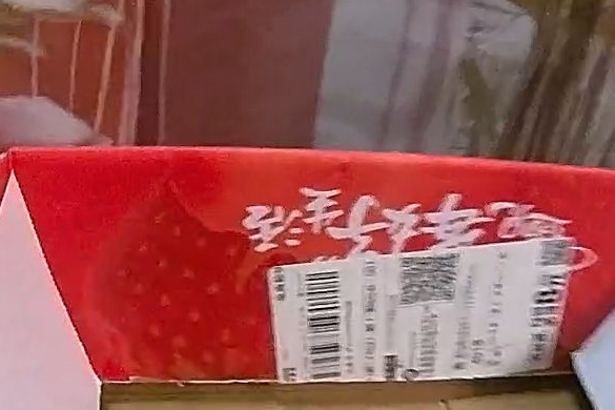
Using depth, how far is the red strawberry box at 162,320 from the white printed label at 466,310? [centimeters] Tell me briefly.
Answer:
Somewhere around 13.2 cm.
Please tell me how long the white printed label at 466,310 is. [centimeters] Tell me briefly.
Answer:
13.3 cm or so.
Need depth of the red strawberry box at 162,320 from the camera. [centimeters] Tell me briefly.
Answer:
It's roughly 31.9 cm from the lens.
